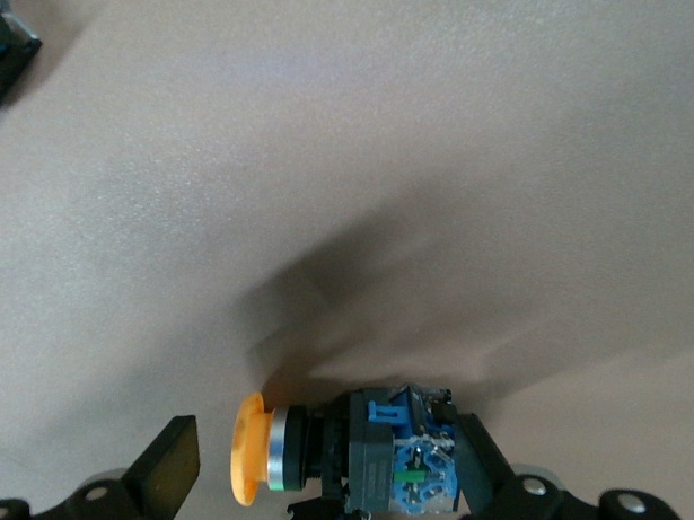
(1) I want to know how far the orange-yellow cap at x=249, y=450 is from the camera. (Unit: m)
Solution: 0.148
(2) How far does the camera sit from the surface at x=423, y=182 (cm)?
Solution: 14.0
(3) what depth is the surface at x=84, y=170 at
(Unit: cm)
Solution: 14.8
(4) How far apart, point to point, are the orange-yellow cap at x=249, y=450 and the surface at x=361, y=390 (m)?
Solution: 0.045
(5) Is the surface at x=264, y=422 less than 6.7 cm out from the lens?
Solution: Nope.
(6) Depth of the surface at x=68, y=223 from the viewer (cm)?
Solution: 15.5
